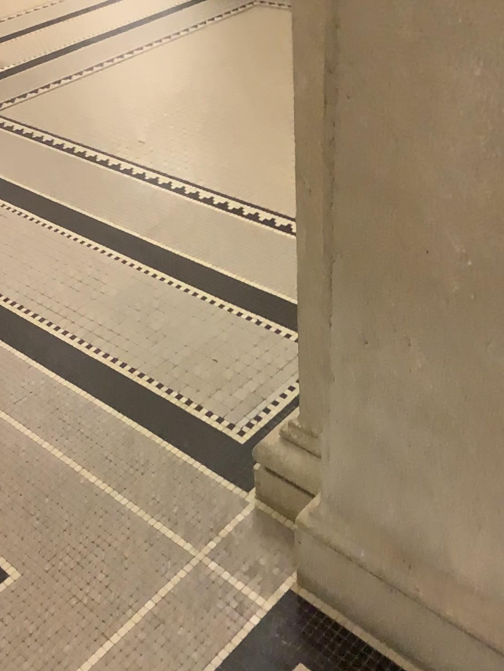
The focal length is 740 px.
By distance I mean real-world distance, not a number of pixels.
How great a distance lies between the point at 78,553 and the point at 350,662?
667mm

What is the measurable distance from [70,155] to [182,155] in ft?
1.78

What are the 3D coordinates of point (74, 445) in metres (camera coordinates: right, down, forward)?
(-0.48, 0.30, 1.99)

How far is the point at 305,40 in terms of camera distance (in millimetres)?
1151

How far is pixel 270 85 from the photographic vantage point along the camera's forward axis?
13.2 feet

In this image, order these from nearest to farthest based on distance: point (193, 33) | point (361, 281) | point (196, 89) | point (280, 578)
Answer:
point (361, 281)
point (280, 578)
point (196, 89)
point (193, 33)

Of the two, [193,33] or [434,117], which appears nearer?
[434,117]

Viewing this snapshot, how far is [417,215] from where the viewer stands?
3.14ft

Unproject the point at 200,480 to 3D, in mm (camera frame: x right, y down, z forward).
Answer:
(-132, 370, 1874)

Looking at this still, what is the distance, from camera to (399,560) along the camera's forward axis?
4.47ft

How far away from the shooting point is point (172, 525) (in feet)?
5.77

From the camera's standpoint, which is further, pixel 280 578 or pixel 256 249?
pixel 256 249

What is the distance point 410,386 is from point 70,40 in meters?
4.58

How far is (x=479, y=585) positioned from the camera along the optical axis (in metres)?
1.25

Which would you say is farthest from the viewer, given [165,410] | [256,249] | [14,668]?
[256,249]

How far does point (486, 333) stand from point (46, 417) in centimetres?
144

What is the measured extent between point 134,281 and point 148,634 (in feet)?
4.49

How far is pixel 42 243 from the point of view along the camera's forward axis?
287cm

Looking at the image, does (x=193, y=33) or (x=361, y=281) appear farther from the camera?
(x=193, y=33)

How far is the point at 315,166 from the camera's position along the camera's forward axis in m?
1.16

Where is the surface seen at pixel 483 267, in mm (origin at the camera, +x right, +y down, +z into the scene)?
(285, -83, 930)

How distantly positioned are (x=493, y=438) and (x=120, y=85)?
367 centimetres

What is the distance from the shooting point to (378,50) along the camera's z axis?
0.87m
